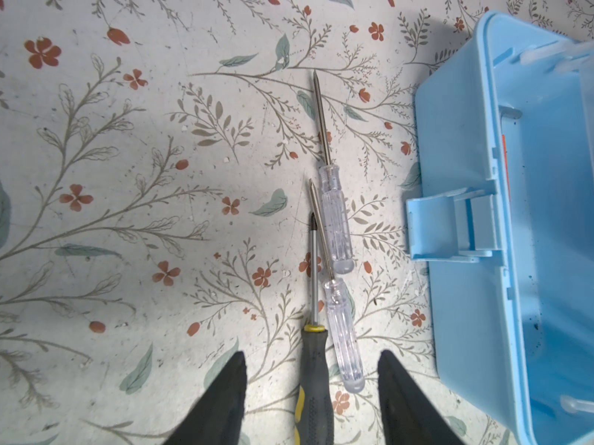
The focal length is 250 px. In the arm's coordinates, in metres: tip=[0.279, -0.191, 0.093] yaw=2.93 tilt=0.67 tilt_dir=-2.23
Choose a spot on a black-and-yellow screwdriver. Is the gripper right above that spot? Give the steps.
Black-and-yellow screwdriver: at (315, 377)
Going straight down, the gripper lands at: (269, 318)
Error right in the image ~ 0.028 m
Error up in the image ~ -0.033 m
Image right, in the arm's axes = (cos(yaw), sin(yaw)) = (cos(2.93), sin(2.93)) = (-0.978, 0.210)
Image up, in the arm's axes = (-sin(yaw), cos(yaw)) = (-0.210, -0.978)
Move = error right * image right + error up * image up = 0.028 * (-0.978, 0.210) + (-0.033) * (-0.210, -0.978) = (-0.020, 0.038) m
New position = tip + move = (0.279, -0.191) + (-0.020, 0.038) = (0.259, -0.153) m
Length of the move = sqrt((-0.020)**2 + 0.038**2) = 0.043 m
Lined up (within 0.02 m)? 0.043 >= 0.02, so no
